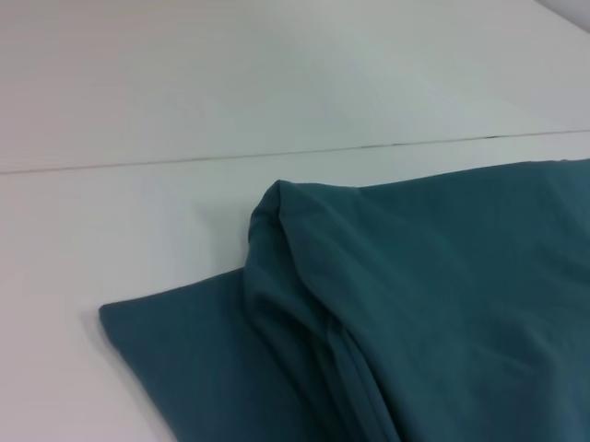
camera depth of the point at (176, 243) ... 12.4 in
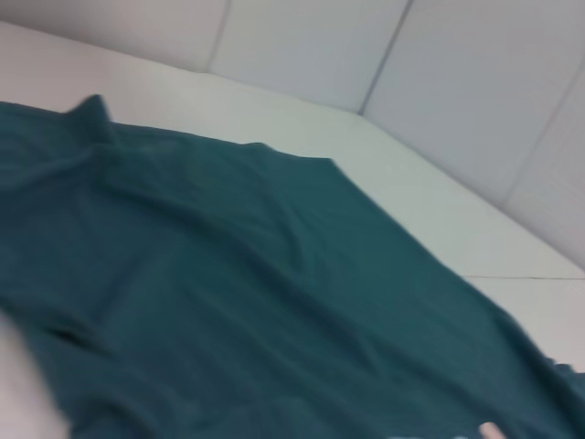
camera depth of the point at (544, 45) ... 35.7 in
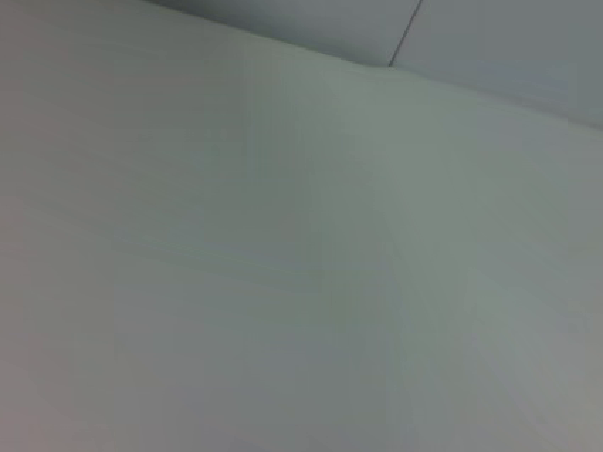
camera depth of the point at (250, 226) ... 20.3 in
